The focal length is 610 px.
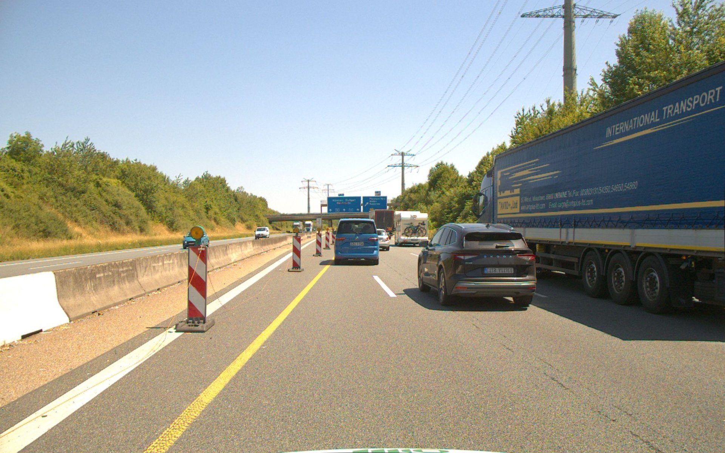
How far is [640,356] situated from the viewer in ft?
24.3

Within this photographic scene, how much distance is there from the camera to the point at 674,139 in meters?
10.8

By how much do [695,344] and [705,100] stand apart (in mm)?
4014

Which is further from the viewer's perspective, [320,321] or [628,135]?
[628,135]

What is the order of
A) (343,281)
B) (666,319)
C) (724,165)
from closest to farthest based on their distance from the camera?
(724,165) < (666,319) < (343,281)

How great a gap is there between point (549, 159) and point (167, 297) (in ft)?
34.6

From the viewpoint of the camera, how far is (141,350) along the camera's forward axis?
7.55m

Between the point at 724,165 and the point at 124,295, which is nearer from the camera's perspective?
the point at 724,165

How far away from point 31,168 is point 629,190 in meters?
61.2

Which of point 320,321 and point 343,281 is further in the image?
point 343,281

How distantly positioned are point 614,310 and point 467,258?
3.02 m

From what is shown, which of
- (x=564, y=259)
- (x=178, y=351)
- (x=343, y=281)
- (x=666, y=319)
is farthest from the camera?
(x=343, y=281)

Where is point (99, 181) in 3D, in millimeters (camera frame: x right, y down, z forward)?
(-34944, -5191, 79102)

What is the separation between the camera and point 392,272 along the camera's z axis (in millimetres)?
21230

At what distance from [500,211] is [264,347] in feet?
49.2

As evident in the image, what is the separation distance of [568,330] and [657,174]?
154 inches

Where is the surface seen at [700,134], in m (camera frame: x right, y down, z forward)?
(5.45, -1.39, 10.02)

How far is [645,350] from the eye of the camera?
25.5ft

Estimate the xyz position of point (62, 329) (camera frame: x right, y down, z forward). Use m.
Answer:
(-4.65, 1.55, 9.24)

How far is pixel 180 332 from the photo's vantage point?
8768 mm

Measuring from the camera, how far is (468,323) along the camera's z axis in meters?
9.95

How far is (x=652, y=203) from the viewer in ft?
37.6

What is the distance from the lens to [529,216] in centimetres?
1828
